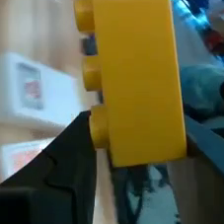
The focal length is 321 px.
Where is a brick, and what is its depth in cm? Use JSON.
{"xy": [137, 141], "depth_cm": 7.8}
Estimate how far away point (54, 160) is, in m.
0.07
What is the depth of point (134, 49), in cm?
7.8
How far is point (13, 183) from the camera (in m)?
0.06
